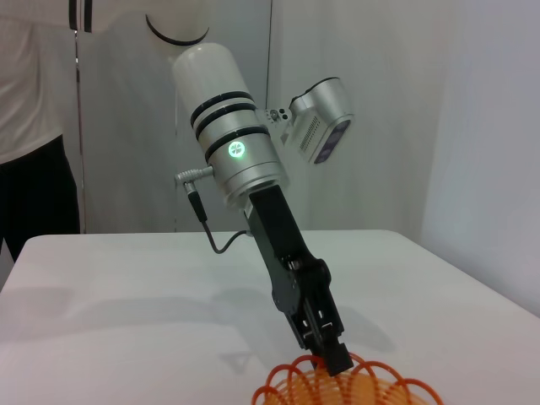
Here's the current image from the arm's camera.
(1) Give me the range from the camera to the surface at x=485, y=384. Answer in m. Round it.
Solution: around 0.49 meters
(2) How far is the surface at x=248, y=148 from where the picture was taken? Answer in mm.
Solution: around 391 millimeters
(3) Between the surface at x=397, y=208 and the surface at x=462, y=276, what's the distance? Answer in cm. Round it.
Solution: around 29 centimeters
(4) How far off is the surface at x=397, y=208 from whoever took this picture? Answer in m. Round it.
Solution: around 1.03 meters
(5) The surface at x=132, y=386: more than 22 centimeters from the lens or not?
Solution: yep
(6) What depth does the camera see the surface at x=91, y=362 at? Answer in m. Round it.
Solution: around 0.45 meters
